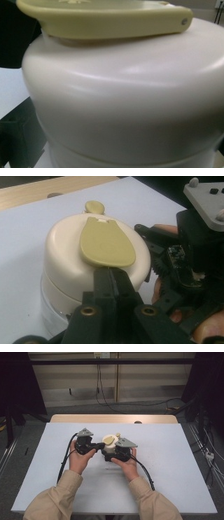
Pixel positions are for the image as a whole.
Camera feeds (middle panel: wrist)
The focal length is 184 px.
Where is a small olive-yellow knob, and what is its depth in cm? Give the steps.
Pixel: (94, 206)
Opposite edges: (84, 207), (104, 207)
Apparent size = 104 − 84 = 20 px
Actual size ≈ 1.8 cm
Distance from the camera = focal length × actual size ÷ apparent size = 184 × 1.8 ÷ 20 = 16.6 cm
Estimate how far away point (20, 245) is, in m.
0.271
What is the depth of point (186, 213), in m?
0.130
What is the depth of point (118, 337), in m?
0.080
